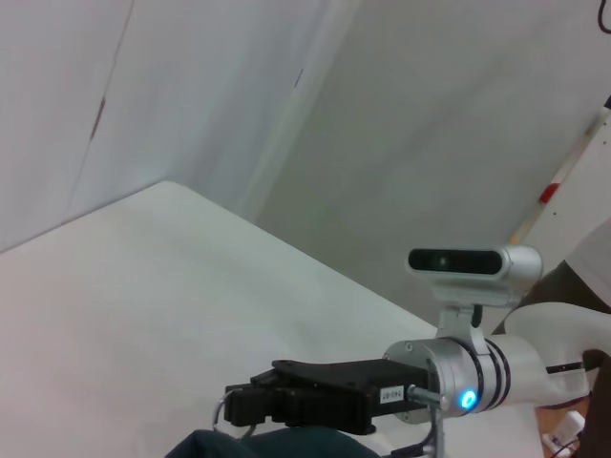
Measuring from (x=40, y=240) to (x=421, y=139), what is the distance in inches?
43.89

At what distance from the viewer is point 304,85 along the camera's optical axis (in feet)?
4.225

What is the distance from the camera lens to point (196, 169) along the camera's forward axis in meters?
0.907

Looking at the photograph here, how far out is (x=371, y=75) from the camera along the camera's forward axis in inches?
57.07

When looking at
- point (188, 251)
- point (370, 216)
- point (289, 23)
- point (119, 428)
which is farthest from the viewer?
point (370, 216)

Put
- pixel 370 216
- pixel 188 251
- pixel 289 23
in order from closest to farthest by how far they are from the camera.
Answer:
pixel 188 251 < pixel 289 23 < pixel 370 216

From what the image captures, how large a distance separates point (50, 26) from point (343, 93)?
43.86 inches

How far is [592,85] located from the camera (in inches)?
55.30

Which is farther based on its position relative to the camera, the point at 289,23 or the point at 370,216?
the point at 370,216

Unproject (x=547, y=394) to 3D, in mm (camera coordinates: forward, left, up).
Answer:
(474, -200, -132)

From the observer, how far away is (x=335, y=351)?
638 millimetres

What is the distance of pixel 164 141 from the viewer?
0.726 metres

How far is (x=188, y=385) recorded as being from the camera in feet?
1.626

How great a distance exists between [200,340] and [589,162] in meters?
1.269

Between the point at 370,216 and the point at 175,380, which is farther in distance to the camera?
the point at 370,216

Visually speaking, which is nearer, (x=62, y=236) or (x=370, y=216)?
(x=62, y=236)

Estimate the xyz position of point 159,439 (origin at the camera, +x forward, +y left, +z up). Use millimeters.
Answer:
(435, 104, -154)

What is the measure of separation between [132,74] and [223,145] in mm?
411

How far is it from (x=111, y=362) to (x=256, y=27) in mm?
515

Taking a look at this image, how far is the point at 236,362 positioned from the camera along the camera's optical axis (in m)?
0.548

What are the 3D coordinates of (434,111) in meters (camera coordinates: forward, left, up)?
(1.465, -0.339, 0.303)

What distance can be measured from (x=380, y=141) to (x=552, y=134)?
0.421 metres

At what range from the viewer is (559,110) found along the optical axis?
1435mm
